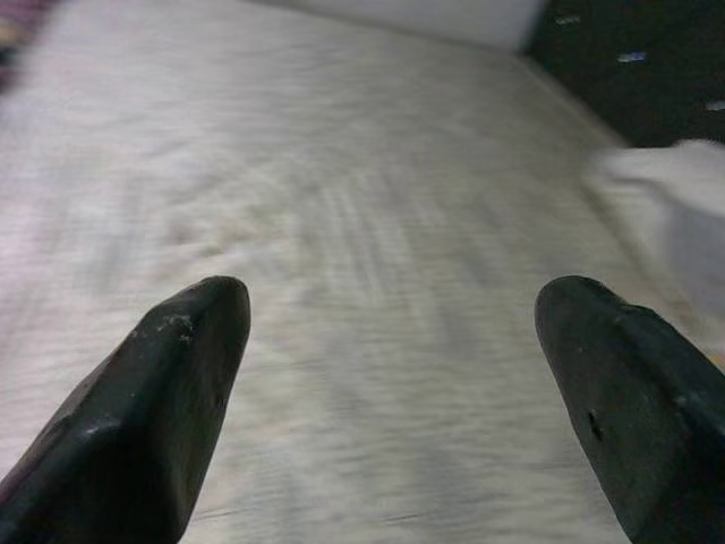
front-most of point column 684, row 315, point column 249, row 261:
Point column 249, row 261.
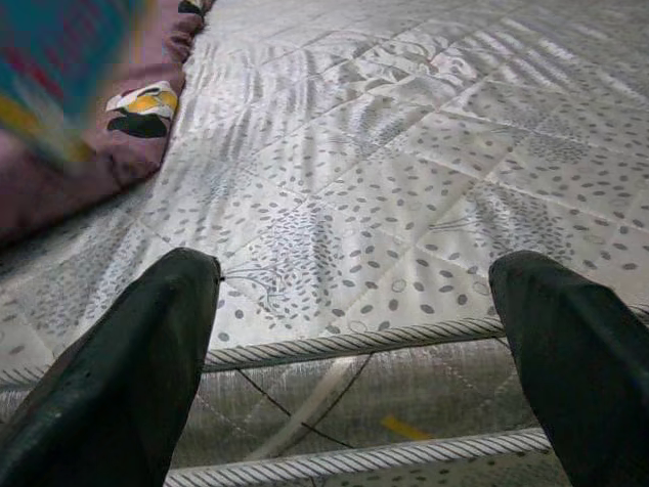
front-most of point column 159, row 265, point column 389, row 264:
Point column 159, row 265.
